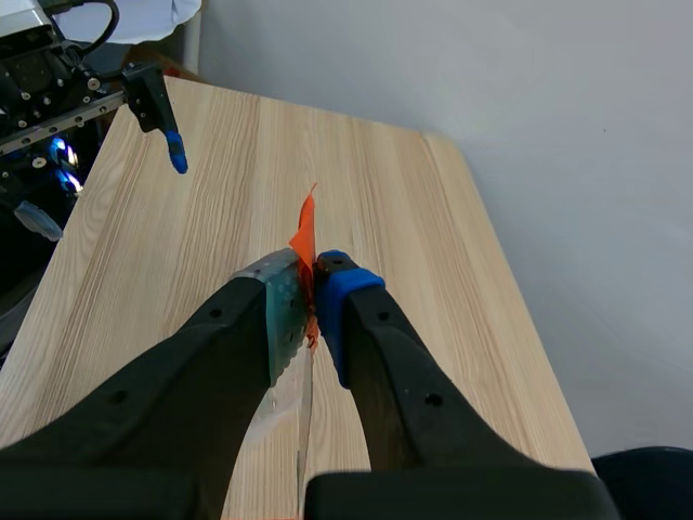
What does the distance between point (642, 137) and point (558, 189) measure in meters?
0.157

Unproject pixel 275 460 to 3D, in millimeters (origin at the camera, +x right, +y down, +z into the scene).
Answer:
(-71, 186, 384)

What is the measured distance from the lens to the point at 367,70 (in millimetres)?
859

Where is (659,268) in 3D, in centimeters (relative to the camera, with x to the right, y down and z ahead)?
(56.9, 1.9, 77.5)

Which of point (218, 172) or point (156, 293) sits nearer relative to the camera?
point (156, 293)

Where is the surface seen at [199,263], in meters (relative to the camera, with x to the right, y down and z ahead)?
(-0.180, 0.007, 0.498)

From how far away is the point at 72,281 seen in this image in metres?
0.438

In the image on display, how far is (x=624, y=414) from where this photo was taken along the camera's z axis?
3.304ft

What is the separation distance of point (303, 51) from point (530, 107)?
19.06 inches

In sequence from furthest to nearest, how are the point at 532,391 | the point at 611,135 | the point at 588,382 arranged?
the point at 588,382 → the point at 611,135 → the point at 532,391

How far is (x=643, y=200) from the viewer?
2.385 feet

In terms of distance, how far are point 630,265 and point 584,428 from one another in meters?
0.532

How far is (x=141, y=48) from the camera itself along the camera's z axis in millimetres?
1020

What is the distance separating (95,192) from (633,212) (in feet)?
2.782

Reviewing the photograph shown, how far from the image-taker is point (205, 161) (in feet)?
1.993

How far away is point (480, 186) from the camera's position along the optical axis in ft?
2.860

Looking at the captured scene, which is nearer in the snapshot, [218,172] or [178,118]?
[218,172]

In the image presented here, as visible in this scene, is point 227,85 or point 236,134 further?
point 227,85

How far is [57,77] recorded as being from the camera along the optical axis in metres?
0.317

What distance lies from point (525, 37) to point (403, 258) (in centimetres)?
43.0

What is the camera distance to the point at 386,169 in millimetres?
721

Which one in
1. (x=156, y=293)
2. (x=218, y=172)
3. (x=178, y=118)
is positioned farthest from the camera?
(x=178, y=118)

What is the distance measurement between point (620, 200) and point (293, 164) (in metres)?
0.578
